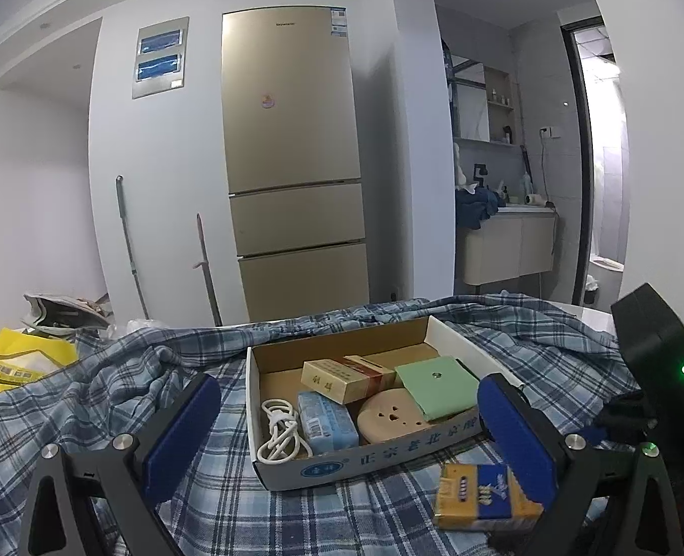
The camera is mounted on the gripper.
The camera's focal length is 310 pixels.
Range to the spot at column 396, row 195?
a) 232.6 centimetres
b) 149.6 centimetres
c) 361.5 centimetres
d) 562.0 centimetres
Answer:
b
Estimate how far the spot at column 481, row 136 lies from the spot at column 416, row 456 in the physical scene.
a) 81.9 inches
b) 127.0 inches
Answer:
a
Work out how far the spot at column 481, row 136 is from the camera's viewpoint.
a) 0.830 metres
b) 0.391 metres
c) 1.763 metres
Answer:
c
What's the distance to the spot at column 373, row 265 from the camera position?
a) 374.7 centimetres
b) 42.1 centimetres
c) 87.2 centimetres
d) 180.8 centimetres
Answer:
d
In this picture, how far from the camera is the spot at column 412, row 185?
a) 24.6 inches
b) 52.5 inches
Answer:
b
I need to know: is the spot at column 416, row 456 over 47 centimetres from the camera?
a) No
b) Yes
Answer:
a
